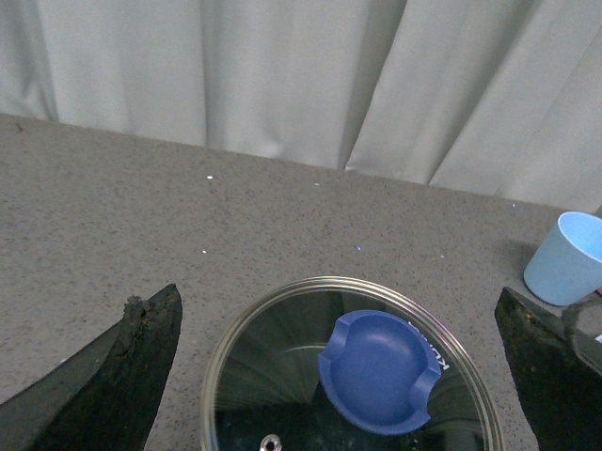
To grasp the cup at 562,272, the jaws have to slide right.
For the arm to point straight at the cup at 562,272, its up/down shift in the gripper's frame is 160 mm down.
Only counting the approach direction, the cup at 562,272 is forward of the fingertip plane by 230 mm.
